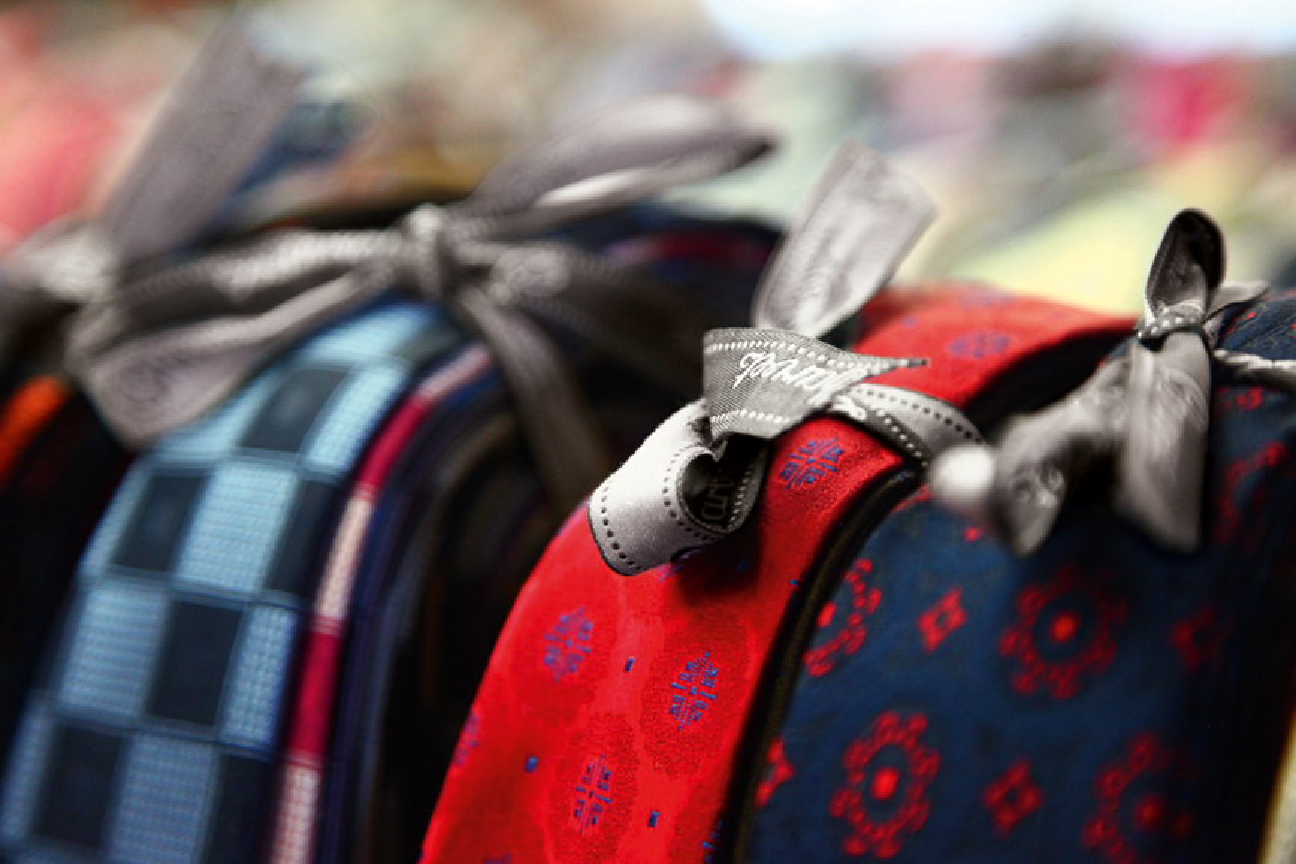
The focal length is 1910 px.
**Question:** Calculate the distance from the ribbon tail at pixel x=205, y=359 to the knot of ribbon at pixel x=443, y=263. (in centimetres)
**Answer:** ~7.7 centimetres.

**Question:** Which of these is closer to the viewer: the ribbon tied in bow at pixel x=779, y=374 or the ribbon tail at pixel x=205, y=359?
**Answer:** The ribbon tied in bow.

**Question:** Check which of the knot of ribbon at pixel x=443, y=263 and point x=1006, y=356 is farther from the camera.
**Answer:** The knot of ribbon at pixel x=443, y=263.

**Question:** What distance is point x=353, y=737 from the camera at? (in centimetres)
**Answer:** ~50.0 centimetres.

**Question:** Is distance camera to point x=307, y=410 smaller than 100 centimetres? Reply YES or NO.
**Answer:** YES.

